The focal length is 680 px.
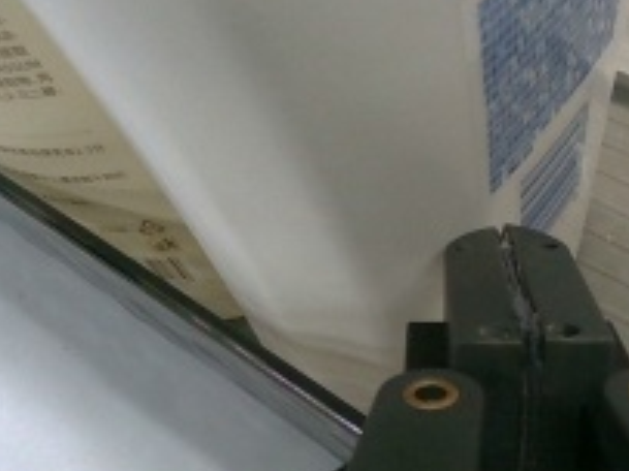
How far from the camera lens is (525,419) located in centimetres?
7.4

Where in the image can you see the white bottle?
[252, 60]

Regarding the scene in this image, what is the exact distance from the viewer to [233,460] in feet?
0.57

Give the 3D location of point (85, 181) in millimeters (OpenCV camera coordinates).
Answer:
(-40, -10, 130)

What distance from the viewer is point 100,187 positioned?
0.13 m

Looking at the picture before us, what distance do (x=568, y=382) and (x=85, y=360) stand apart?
158mm

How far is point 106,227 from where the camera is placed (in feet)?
0.46

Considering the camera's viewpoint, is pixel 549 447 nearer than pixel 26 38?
Yes

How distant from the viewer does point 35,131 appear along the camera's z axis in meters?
0.12

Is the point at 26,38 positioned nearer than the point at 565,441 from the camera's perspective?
No

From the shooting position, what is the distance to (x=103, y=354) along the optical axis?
7.86 inches

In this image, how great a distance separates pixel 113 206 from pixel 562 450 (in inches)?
3.73

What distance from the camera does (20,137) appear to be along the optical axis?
12.2 centimetres

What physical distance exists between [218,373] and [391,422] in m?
0.13

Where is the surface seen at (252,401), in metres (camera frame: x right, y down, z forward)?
(-0.015, 0.043, 0.182)

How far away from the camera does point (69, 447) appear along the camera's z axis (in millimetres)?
188
